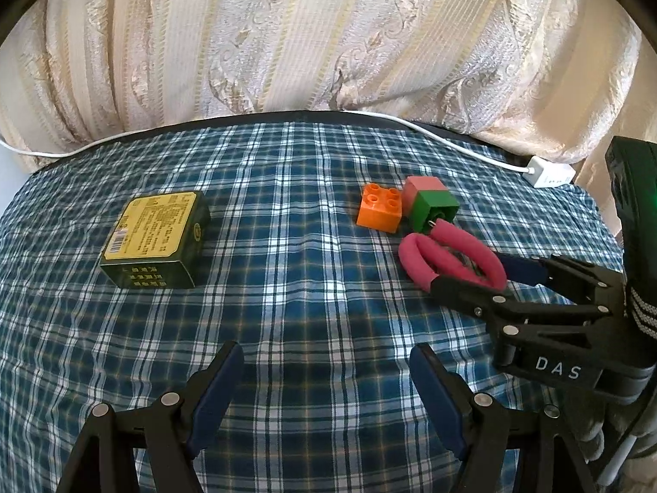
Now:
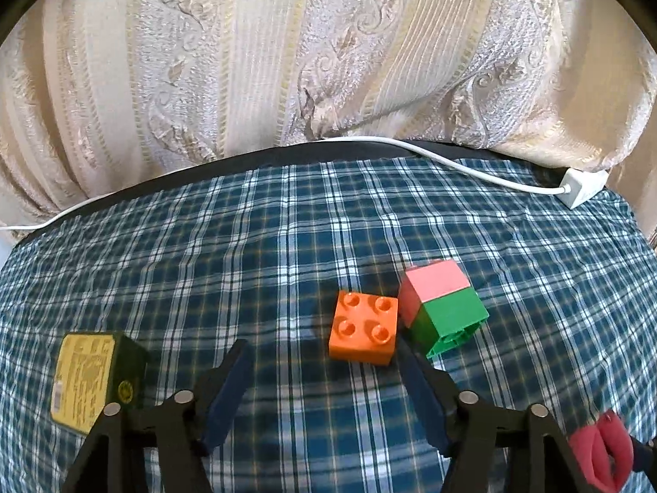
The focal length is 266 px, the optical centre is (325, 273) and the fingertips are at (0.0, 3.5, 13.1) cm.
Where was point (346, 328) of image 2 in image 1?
[371, 198]
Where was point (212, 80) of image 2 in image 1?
[269, 50]
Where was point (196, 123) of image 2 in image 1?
[247, 80]
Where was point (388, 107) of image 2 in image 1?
[397, 93]
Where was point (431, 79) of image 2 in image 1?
[432, 76]
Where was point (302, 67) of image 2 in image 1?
[341, 54]
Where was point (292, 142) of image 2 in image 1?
[318, 108]
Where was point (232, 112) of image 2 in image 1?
[278, 78]
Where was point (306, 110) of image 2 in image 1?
[336, 85]
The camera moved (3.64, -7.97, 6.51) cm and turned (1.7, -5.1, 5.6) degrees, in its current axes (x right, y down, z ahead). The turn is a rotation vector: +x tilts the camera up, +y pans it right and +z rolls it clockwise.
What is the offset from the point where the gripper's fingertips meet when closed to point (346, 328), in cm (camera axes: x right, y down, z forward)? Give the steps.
Same point in image 1: (371, 198)
Lens distortion: small
Without the rotation = (371, 198) rotated by (-1.7, 5.1, -5.6) degrees = (388, 200)
Parallax in y = 200 - 328 = -128 px
Pixels from centre = 200 - 273 = -73 px
Depth = (focal length · move down - pixels from centre · move ahead) / parallax = (266 · (-7.97) - (-73) · 6.51) / (-128) = (-2120.02 - (-475.23)) / (-128) = -1644.79 / (-128) = 12.8 cm
Right of the camera = (x - centre x) · depth / focal length = (346 - 325) · 12.8 / 266 = 1.0 cm
Down from the camera = (y - centre y) · depth / focal length = (328 - 273) · 12.8 / 266 = 2.6 cm
Offset = (right, down, depth) - fingertips = (1.0, 2.6, 12.8) - (0.0, 3.5, 13.1) = (1.0, -0.9, -0.3) cm
Would closing now pinch that exact spot? yes
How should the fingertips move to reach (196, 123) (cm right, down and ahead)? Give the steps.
Same point in image 1: (247, 80)
Lens distortion: large, but it mostly cancels out here
Without the rotation = (247, 80) rotated by (-1.7, 5.1, -5.6) degrees = (256, 103)
Parallax in x = 256 - 196 = 60 px
Pixels from centre = 256 - 325 = -69 px
Depth = (focal length · move right - pixels from centre · move ahead) / parallax = (266 · 3.64 - (-69) · 6.51) / 60 = (968.24 - (-449.19)) / 60 = 1417.43 / 60 = 23.6 cm
Right of the camera ≈ -14.3 cm
Down from the camera ≈ -16.7 cm
Offset = (right, down, depth) - fingertips = (-14.3, -16.7, 23.6) - (0.0, 3.5, 13.1) = (-14.3, -20.2, 10.5) cm
Would closing now pinch that exact spot? no
